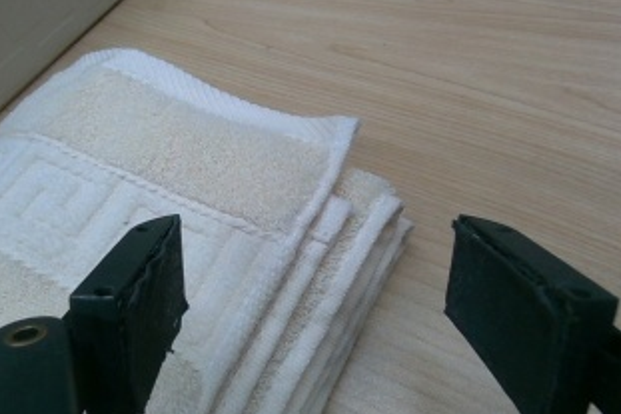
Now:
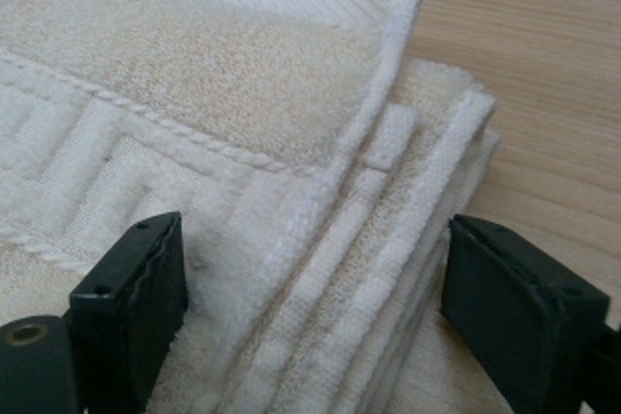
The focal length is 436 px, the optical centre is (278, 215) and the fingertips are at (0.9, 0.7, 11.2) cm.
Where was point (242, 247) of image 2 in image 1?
[224, 290]
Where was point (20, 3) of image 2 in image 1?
[79, 112]
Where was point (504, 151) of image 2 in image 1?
[422, 230]
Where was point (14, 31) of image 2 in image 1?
[73, 132]
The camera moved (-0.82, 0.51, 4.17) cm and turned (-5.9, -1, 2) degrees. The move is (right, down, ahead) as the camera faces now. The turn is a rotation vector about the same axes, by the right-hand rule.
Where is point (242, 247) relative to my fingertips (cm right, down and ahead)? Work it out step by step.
Same point in image 1: (224, 290)
Lens distortion: small
Corrected for the turn = (224, 290) rotated by (5.9, 1, -2) degrees = (234, 246)
Parallax in x = 234 − 242 = -8 px, too small to triangulate
Depth ≈ 8.7 cm
Right of the camera = (x − centre x) × depth ÷ focal length = (242 − 278) × 8.7 ÷ 436 = -0.7 cm
Down from the camera = (y − centre y) × depth ÷ focal length = (247 − 215) × 8.7 ÷ 436 = 0.6 cm
Offset = (right, down, depth) − fingertips = (-0.7, 0.6, 8.7) − (0.9, 0.7, 11.2) = (-1.6, -0.1, -2.5) cm
Would closing now pinch that exact spot? yes
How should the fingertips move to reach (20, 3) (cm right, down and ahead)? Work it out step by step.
Same point in image 1: (79, 112)
Lens distortion: small
Corrected for the turn = (79, 112) rotated by (5.9, 1, -2) degrees = (78, 71)
Parallax in y = 71 − 3 = 68 px
Pixels from centre = 71 − 215 = -144 px
Depth = (focal length × move down − pixels from centre × move ahead) ÷ parallax = (436 × 0.51 − (-144) × 4.17) ÷ 68 = (222.36 − (-600.48)) ÷ 68 = 822.84 ÷ 68 = 12.1 cm
Right of the camera = (x − centre x) × depth ÷ focal length = (20 − 278) × 12.1 ÷ 436 = -7.2 cm
Down from the camera = (y − centre y) × depth ÷ focal length = (3 − 215) × 12.1 ÷ 436 = -5.9 cm
Offset = (right, down, depth) − fingertips = (-7.2, -5.9, 12.1) − (0.9, 0.7, 11.2) = (-8.1, -6.6, 0.9) cm
Would closing now pinch that exact spot? no
